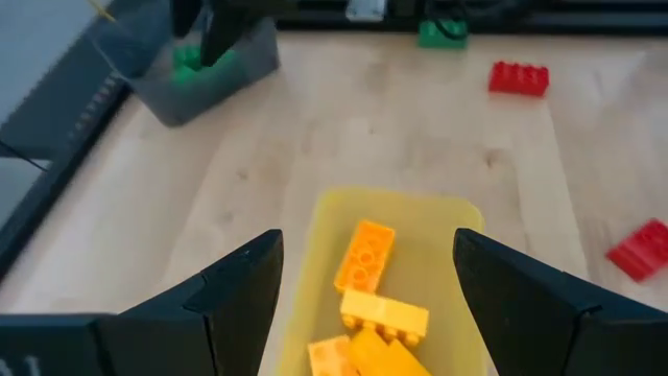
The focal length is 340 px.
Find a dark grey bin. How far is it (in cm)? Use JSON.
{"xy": [133, 41], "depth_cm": 43.2}
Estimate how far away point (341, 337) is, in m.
0.25
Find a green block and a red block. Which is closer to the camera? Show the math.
Green block: at (432, 40), depth ≈ 44.2 cm
Red block: at (516, 78), depth ≈ 38.0 cm
Comparison: 38.0 < 44.2
Answer: red block
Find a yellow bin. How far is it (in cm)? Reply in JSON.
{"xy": [425, 217], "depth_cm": 27.8}
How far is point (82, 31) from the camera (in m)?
2.07
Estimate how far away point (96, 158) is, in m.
0.39
